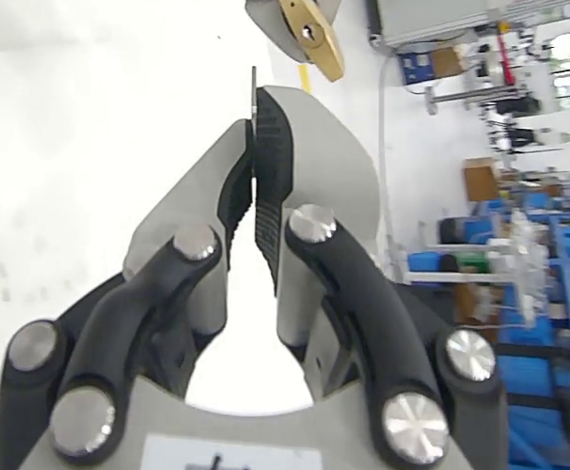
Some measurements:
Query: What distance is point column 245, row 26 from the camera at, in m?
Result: 0.475 metres
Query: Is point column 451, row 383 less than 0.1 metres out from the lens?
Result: yes
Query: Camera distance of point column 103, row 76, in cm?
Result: 31.4 centimetres
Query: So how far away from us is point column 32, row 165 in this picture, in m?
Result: 0.271 metres
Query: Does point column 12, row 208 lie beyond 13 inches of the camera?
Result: no
